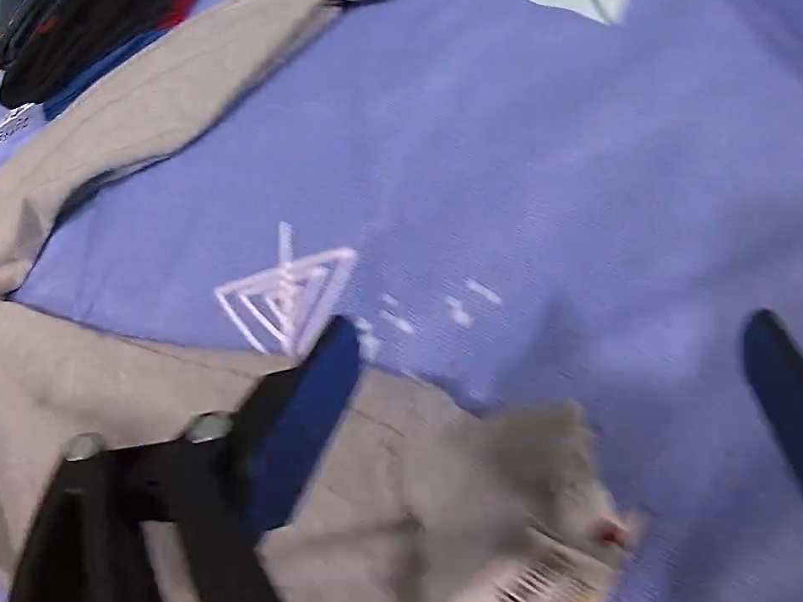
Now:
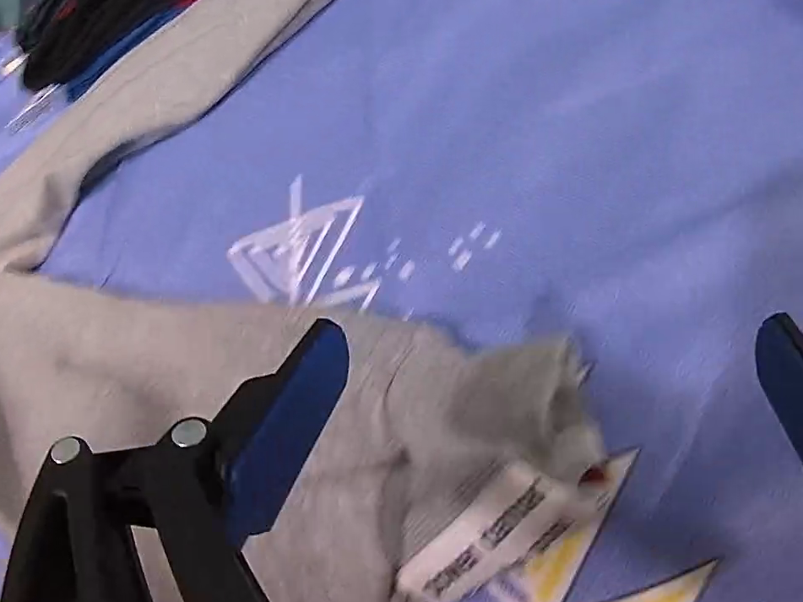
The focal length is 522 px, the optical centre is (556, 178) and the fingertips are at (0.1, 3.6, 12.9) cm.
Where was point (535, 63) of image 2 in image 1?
[533, 110]
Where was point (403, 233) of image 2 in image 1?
[398, 287]
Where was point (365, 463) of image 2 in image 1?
[377, 526]
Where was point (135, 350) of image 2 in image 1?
[119, 391]
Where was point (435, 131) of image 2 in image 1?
[430, 179]
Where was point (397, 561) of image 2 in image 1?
out of view
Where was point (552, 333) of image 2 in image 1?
[557, 397]
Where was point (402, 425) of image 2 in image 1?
[412, 488]
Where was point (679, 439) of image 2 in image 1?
[688, 500]
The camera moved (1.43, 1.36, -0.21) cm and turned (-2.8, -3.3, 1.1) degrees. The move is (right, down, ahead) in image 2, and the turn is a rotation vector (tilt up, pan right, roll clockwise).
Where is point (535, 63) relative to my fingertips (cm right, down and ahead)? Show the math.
Same point in image 1: (533, 110)
Lens distortion: small
With the camera's turn undone = (533, 110) rotated by (2.8, 3.3, -1.1) degrees = (561, 84)
Parallax in x = 561 - 535 = 26 px
Pixels from centre = 561 - 556 = 5 px
Depth = (focal length · move right - pixels from centre · move ahead) / parallax = (522 · 1.43 - 5 · (-0.21)) / 26 = (746.46 - (-1.05)) / 26 = 747.51 / 26 = 28.8 cm
Right of the camera = (x - centre x) · depth / focal length = (535 - 556) · 28.8 / 522 = -1.2 cm
Down from the camera = (y - centre y) · depth / focal length = (63 - 178) · 28.8 / 522 = -6.3 cm
From the fingertips = (right, down, depth) - fingertips = (-1.2, -6.3, 28.8) - (0.1, 3.6, 12.9) = (-1.3, -9.9, 15.9) cm
Between the fingers? no
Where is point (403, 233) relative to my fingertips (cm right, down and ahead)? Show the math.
Same point in image 1: (398, 287)
Lens distortion: small
With the camera's turn undone = (398, 287) rotated by (2.8, 3.3, -1.1) degrees = (433, 262)
Parallax in x = 433 - 403 = 30 px
Pixels from centre = 433 - 556 = -123 px
Depth = (focal length · move right - pixels from centre · move ahead) / parallax = (522 · 1.43 - (-123) · (-0.21)) / 30 = (746.46 - 25.83) / 30 = 720.63 / 30 = 24.0 cm
Right of the camera ≈ -7.3 cm
Down from the camera ≈ 2.6 cm
From the fingertips = (right, down, depth) - fingertips = (-7.3, 2.6, 24.0) - (0.1, 3.6, 12.9) = (-7.4, -1.0, 11.1) cm
Between the fingers? no
